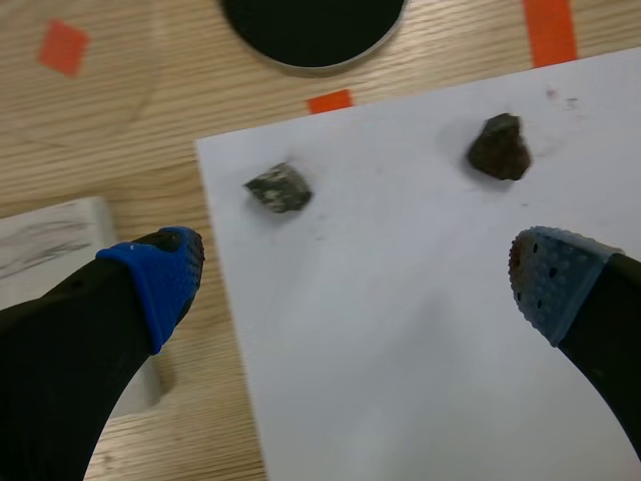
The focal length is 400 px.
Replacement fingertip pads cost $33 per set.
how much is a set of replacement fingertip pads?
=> $33 per set
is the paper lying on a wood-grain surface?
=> Yes, it's on a wood-grain surface.
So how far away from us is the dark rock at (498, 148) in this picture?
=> ~0.161 m
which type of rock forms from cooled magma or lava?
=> Igneous rock
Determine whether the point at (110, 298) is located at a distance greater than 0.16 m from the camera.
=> Nope
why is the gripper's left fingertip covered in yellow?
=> It isn't yellow, the left fingertip's covering is blue.
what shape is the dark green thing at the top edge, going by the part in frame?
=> Round, like a disc
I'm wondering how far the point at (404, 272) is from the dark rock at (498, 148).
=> ~0.066 m
